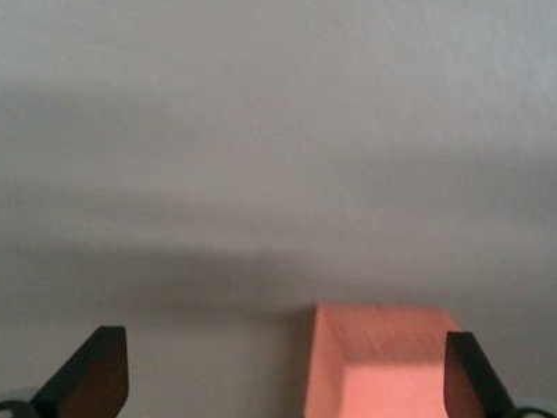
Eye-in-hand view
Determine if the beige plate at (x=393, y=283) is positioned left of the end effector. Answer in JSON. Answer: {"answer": null}
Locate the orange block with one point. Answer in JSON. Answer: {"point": [378, 403]}
